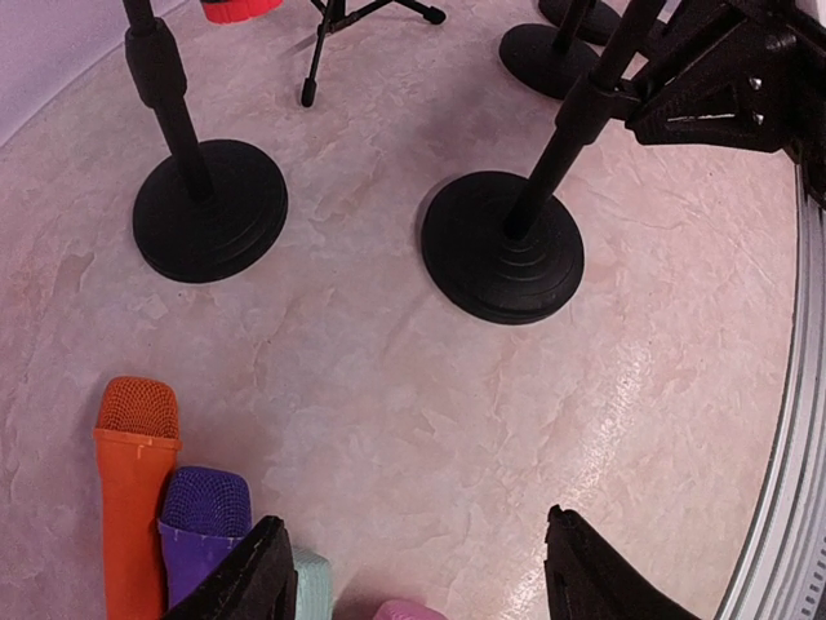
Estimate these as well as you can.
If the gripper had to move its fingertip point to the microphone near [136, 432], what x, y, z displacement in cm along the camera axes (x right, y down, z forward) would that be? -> -13.5, 0.7, 9.2
